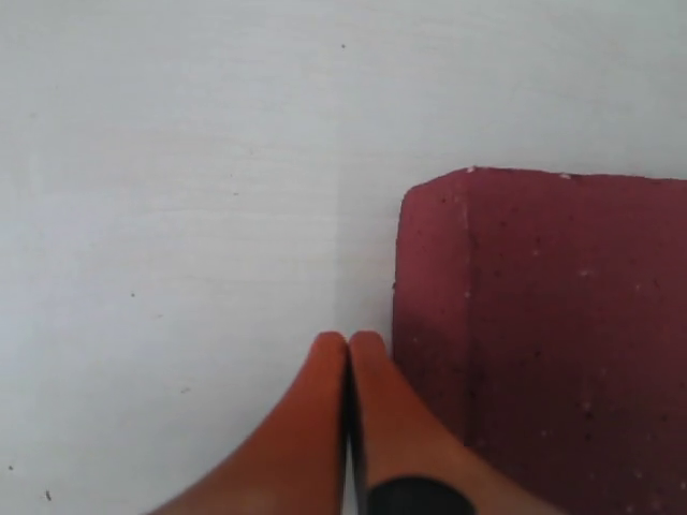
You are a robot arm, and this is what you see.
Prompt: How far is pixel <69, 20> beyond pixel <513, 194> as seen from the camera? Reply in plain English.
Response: The extra depth of pixel <69, 20> over pixel <513, 194> is 1.6 inches.

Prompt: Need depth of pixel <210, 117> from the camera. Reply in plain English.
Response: In this image, the depth of pixel <210, 117> is roughly 6.3 inches.

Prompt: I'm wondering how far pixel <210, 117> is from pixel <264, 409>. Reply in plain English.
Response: The segment joining pixel <264, 409> and pixel <210, 117> has a length of 3.5 inches.

